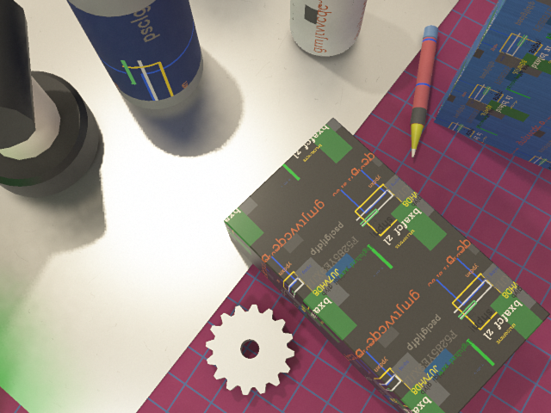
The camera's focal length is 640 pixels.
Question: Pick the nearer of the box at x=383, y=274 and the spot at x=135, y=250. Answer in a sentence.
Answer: Looking at the box at x=383, y=274 and the spot at x=135, y=250, the camera sits closer to the box at x=383, y=274.

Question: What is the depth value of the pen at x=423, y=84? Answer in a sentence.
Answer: Relative to the camera, the pen at x=423, y=84 sits at a depth of 46.1 centimeters.

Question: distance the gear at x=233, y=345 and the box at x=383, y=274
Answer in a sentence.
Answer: The box at x=383, y=274 lies at a distance from the gear at x=233, y=345 of about 10.8 centimeters.

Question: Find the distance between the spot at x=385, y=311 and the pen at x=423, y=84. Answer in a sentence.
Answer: Between the spot at x=385, y=311 and the pen at x=423, y=84, the distance is 18.0 centimeters.

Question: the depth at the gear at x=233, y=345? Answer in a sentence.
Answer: From the viewpoint of this photo, the gear at x=233, y=345 is 40.8 centimeters away.

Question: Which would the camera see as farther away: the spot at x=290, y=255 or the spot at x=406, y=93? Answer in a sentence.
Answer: Of the spot at x=290, y=255 and the spot at x=406, y=93, the camera is farther from the spot at x=406, y=93.

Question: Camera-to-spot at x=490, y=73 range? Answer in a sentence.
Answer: The range from the camera to the spot at x=490, y=73 is 37.9 centimeters.

